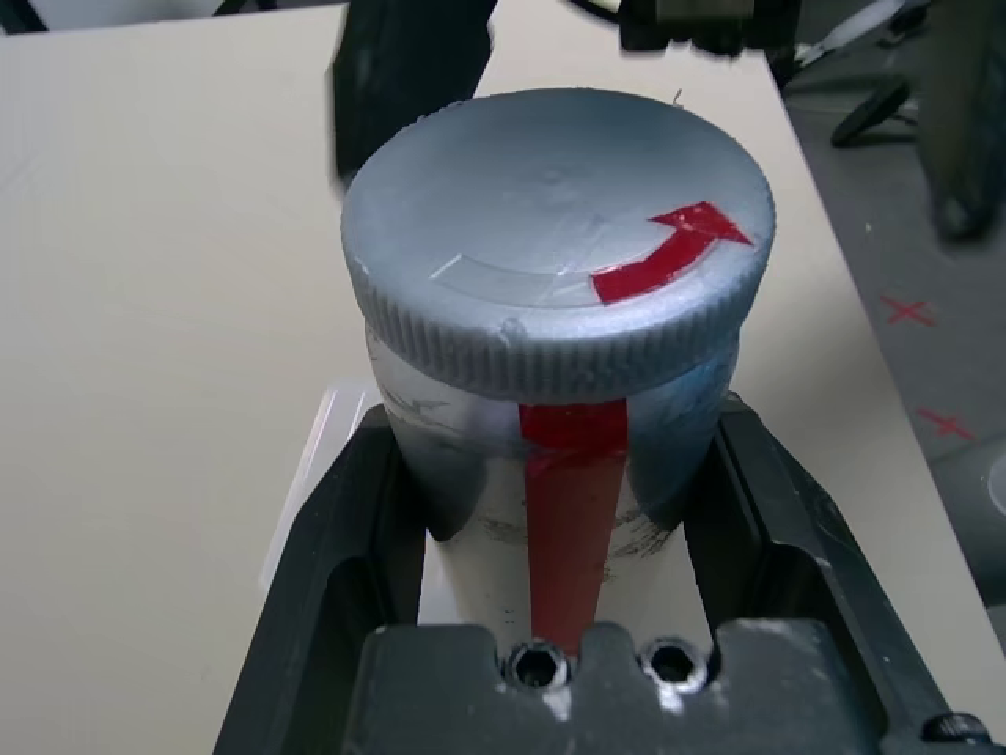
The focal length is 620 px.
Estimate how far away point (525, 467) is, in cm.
7.8
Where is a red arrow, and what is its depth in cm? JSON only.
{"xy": [700, 224], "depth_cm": 6.9}
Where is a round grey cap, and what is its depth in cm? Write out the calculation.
Position in the image: (554, 244)
Edges: (343, 246), (769, 246)
Size in the image = 769 - 343 = 426 px
Physical size ≈ 4.8 cm
Depth = focal length × physical size / size in the image = 620 × 4.8 / 426 = 7.0 cm
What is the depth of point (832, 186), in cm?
130.7
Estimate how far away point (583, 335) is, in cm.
6.2
